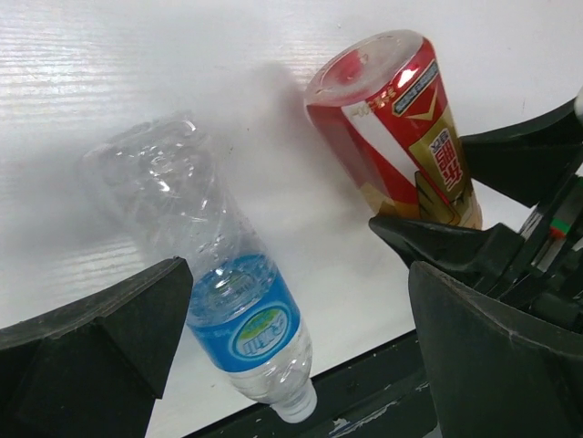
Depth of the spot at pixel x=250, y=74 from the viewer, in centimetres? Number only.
25.8
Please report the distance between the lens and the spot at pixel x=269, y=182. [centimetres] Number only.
27.9
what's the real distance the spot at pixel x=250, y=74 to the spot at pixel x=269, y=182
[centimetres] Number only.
7.2
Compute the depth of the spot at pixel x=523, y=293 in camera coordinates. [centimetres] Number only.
17.0
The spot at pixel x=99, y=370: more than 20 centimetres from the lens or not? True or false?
false
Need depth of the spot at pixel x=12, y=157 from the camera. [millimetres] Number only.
203
